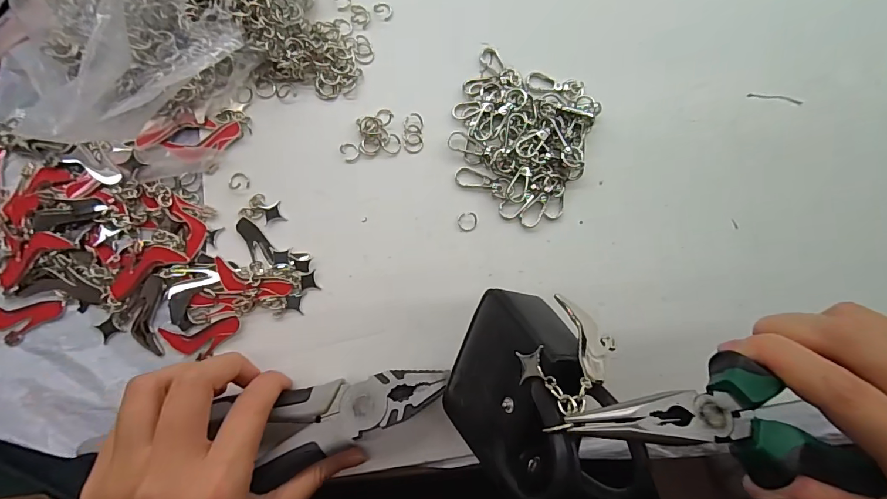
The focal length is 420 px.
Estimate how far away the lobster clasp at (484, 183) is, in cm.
27.8
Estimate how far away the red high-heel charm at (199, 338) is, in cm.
25.3
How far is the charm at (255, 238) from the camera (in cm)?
26.0
